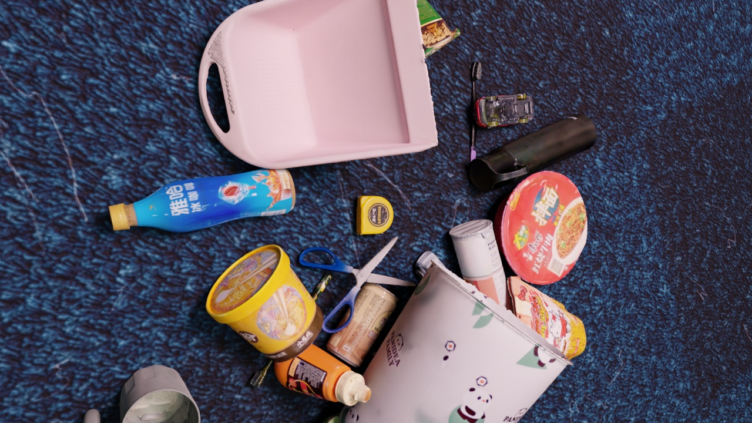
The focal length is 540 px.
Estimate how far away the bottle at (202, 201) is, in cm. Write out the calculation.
Opposite edges: (110, 219), (294, 187)
Real size ≈ 23.4 cm
Size in the image = √((294 − 110)² + (219 − 187)²) = 187 px
Depth = focal length × real size ÷ size in the image = 540 × 23.4 ÷ 187 = 67.6 cm
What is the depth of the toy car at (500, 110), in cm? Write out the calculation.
Opposite edges: (474, 112), (533, 107)
Real size ≈ 10.0 cm
Size in the image = √((533 − 474)² + (112 − 107)²) = 59 px
Depth = focal length × real size ÷ size in the image = 540 × 10.0 ÷ 59 = 91.5 cm
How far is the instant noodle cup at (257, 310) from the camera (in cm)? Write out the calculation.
Opposite edges: (231, 265), (305, 349)
Real size ≈ 14.6 cm
Size in the image = √((305 − 231)² + (349 − 265)²) = 112 px
Depth = focal length × real size ÷ size in the image = 540 × 14.6 ÷ 112 = 70.4 cm
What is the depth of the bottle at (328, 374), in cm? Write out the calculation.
Opposite edges: (274, 363), (371, 393)
Real size ≈ 13.3 cm
Size in the image = √((371 − 274)² + (393 − 363)²) = 102 px
Depth = focal length × real size ÷ size in the image = 540 × 13.3 ÷ 102 = 70.4 cm
